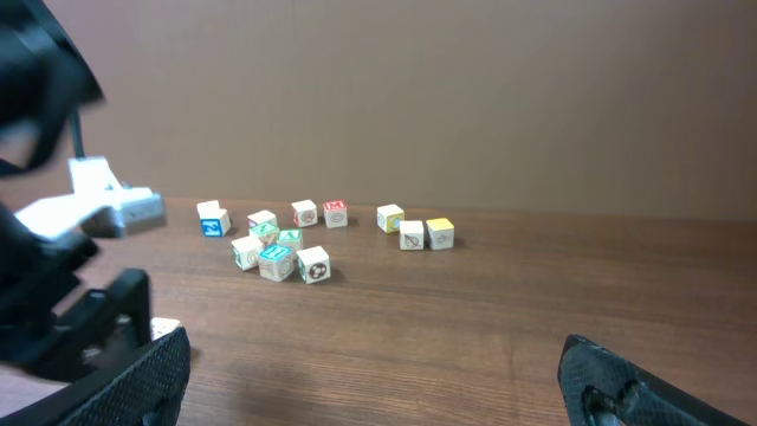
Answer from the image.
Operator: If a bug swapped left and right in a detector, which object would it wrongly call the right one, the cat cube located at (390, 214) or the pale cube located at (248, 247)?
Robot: The pale cube
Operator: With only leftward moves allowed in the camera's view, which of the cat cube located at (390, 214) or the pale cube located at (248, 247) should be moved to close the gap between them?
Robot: The cat cube
